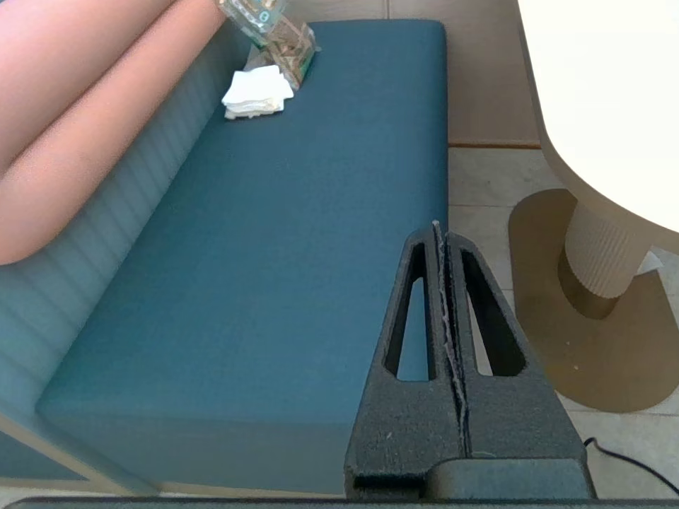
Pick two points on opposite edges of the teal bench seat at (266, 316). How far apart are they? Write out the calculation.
Actual span ~ 127.9 cm
Endpoints: (168, 481), (441, 26)
Span in pixels = sqrt((441 - 168)**2 + (481 - 26)**2) = 531 px
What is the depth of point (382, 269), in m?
0.710
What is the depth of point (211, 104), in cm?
101.9
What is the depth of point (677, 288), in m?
1.250
